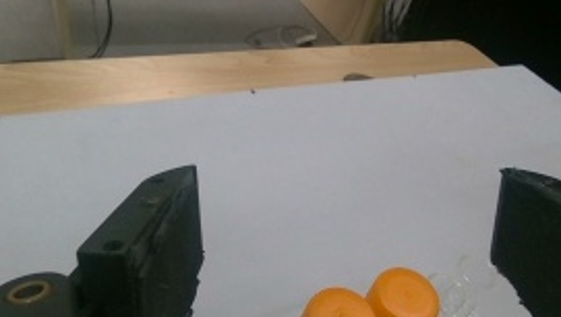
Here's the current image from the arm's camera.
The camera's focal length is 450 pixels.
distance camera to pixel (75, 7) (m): 1.67
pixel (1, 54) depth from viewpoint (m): 1.58
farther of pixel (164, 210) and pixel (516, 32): pixel (516, 32)
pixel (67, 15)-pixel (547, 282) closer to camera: pixel (547, 282)
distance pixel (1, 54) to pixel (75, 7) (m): 0.30
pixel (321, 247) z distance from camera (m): 0.30
